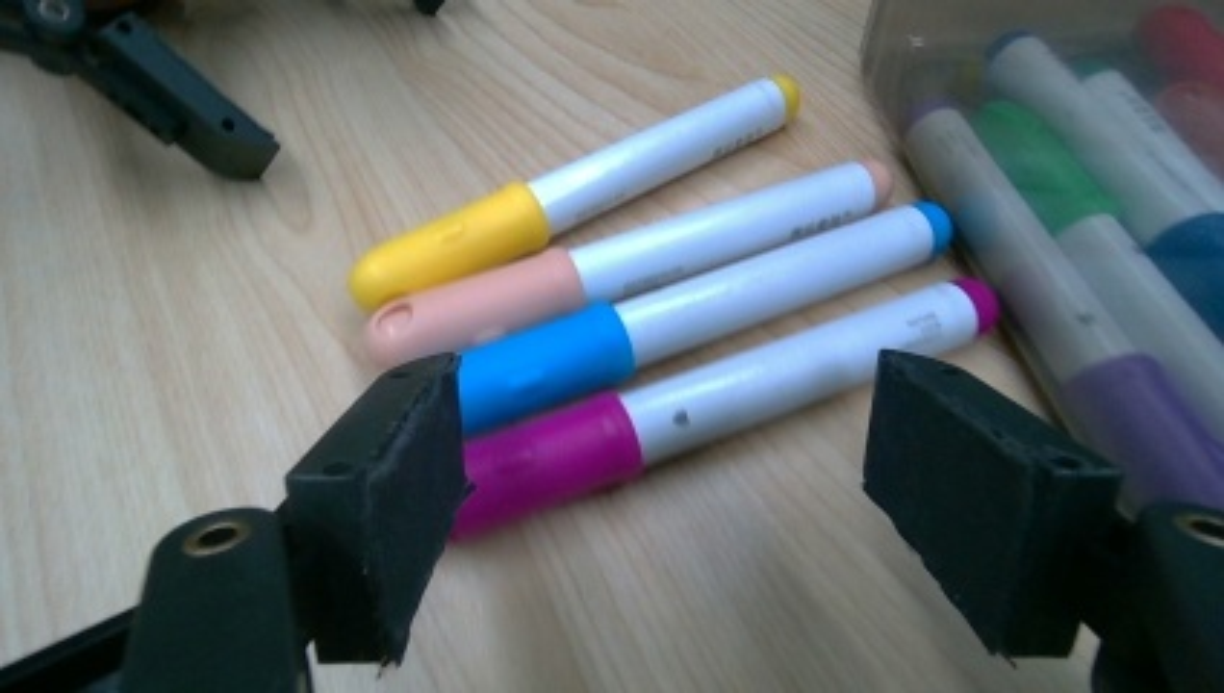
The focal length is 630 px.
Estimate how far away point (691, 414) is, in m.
0.121
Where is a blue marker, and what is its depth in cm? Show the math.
Pixel: (573, 356)
Edge pixels: (690, 278), (713, 340)
Apparent size = √((713 - 690)² + (340 - 278)²) = 66 px
Real size ≈ 1.4 cm
Distance from the camera = focal length · real size / apparent size = 630 · 1.4 / 66 = 13.4 cm
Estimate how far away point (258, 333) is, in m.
0.145
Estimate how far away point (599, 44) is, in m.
0.212
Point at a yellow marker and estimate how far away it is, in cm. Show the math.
Pixel: (503, 226)
Edge pixels: (563, 166), (587, 218)
Apparent size = √((587 - 563)² + (218 - 166)²) = 57 px
Real size ≈ 1.4 cm
Distance from the camera = focal length · real size / apparent size = 630 · 1.4 / 57 = 15.5 cm
